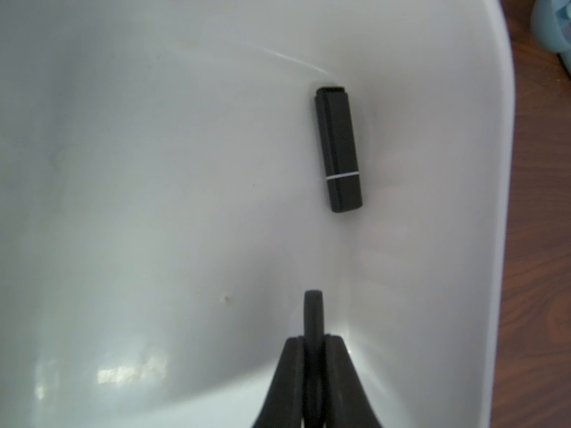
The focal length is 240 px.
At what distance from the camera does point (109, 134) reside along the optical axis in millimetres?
101

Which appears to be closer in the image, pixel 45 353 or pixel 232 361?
pixel 45 353

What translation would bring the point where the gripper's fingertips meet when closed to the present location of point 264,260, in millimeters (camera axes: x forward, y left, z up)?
(27, 18, 30)

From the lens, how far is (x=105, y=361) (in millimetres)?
103

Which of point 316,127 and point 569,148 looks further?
point 569,148

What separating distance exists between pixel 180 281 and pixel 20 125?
72mm

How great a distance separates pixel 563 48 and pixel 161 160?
0.274m

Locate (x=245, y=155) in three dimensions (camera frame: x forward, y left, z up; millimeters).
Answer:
(116, 18, 26)

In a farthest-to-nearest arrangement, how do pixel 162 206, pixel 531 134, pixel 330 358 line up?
1. pixel 531 134
2. pixel 162 206
3. pixel 330 358

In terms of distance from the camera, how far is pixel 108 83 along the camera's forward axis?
9.9 cm

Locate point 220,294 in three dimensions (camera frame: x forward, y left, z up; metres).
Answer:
(0.116, 0.030, -0.036)

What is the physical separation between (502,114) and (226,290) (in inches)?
4.94

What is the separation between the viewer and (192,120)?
4.29 inches

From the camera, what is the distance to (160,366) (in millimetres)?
109

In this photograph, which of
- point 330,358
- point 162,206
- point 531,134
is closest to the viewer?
point 330,358

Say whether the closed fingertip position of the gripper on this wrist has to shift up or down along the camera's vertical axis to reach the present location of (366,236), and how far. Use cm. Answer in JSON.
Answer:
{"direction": "up", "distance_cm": 4.0}

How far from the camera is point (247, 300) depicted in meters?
0.119

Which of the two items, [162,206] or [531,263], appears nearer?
[162,206]

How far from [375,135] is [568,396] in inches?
11.78

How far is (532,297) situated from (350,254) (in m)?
0.183

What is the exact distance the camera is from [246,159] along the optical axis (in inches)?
4.57

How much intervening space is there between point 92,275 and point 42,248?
0.017 m

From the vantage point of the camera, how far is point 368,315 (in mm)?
129

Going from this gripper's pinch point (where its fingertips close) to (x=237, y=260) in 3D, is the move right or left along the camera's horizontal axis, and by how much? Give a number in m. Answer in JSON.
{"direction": "left", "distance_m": 0.031}

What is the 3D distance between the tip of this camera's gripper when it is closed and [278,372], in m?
0.026

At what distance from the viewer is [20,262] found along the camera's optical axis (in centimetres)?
8.8

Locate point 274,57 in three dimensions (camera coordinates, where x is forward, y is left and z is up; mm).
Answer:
(113, 4, 68)
